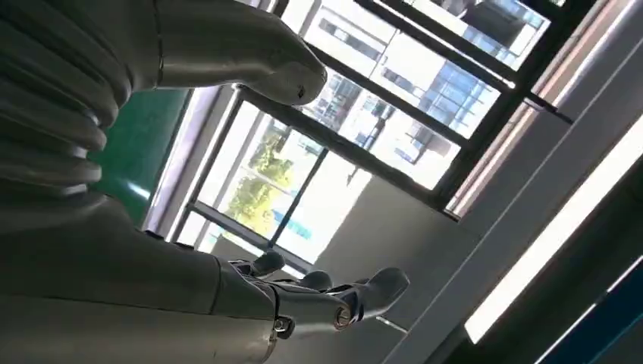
Operator: Taking the ceiling light strip at 548,241 as the closer one, how much farther is the spot at pixel 500,101? No need to be exact. Don't use digits.
Robot: ninety-eight centimetres
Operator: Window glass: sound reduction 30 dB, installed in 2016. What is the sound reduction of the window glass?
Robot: The window glass has a sound reduction of 30 dB.
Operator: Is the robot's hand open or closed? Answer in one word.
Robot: Open
Operator: Let me know the depth of the spot at pixel 427,255. No need to be exact. Don't use digits.
Robot: three hundred twenty-one centimetres
Operator: Let me know the depth of the spot at pixel 518,115. No need to be exact. Don't use digits.
Robot: two hundred ninety-nine centimetres
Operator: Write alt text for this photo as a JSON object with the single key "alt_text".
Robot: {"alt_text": "Tilted view past a grey robotic hand toward bright windows with buildings outside"}
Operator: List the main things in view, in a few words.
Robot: Robotic hand, windows, buildings, tree, wall, bright light strip, green surface
Operator: How far away from the viewer does the spot at pixel 494,210 sit? No need to be exact. Don't use digits.
Robot: three hundred eight centimetres
